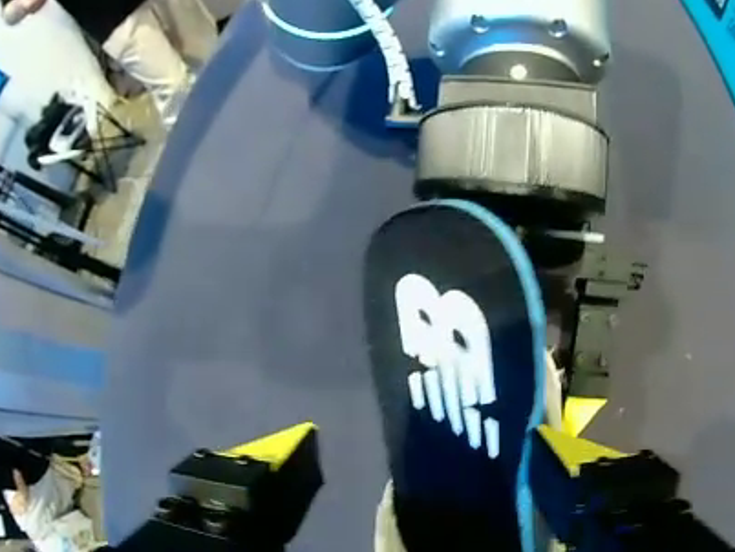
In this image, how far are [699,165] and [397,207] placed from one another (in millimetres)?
250

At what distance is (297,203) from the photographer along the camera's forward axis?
0.319 metres

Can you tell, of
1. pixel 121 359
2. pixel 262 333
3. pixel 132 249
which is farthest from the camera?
pixel 132 249

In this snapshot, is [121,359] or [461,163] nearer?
[461,163]

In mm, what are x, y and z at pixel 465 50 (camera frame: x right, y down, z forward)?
(42, -107, 154)

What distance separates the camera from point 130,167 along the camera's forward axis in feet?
5.922

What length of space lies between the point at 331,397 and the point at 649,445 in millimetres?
217

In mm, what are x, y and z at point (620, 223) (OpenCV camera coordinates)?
(174, -38, 224)

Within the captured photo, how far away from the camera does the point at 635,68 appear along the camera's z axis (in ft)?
0.831

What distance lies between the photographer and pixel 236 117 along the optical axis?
39.0 cm

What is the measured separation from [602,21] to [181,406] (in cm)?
40.3

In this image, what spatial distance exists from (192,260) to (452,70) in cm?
28.5

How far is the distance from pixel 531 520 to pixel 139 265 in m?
0.422

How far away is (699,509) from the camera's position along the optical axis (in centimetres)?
14.6

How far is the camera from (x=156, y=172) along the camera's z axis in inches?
16.44

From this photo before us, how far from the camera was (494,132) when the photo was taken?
0.322ft

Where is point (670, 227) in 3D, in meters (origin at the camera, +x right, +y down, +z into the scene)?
(0.212, -0.037, 0.210)

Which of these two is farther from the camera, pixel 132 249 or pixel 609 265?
pixel 132 249

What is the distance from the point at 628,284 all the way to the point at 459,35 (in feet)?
0.452

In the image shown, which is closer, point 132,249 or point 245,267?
point 245,267

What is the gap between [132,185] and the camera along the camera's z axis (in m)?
1.728

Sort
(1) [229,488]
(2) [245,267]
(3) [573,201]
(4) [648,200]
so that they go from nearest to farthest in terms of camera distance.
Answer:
(1) [229,488] < (3) [573,201] < (4) [648,200] < (2) [245,267]

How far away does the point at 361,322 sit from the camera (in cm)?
26.8
